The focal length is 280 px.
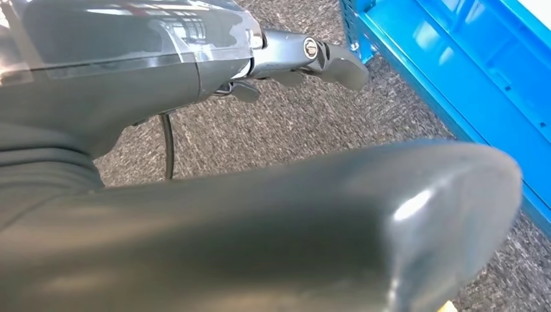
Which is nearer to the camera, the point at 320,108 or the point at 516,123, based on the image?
the point at 516,123

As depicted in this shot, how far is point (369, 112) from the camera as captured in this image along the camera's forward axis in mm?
680

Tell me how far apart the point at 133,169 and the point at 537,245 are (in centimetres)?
99.6

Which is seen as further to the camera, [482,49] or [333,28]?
[333,28]

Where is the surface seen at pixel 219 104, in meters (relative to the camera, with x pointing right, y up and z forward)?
(-0.153, 0.133, 0.756)

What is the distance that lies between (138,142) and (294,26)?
54.0cm

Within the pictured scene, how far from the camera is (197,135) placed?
759 mm

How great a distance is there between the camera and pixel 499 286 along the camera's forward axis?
595mm

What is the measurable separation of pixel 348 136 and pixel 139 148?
582mm

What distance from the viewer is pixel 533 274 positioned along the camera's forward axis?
1.923 ft

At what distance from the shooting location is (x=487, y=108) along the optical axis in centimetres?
37.1

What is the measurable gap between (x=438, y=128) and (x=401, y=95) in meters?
0.114

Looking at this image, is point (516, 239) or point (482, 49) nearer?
point (482, 49)

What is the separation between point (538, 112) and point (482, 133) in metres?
0.059

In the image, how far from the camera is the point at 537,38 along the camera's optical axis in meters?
0.260

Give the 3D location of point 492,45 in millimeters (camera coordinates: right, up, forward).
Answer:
(252, 127, 323)

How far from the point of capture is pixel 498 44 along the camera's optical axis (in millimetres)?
315

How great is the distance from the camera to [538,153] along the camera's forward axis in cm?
35.0

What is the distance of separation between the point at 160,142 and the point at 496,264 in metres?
0.868

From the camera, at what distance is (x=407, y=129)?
66.0cm

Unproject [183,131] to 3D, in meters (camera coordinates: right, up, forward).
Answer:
(-0.254, 0.061, 0.769)
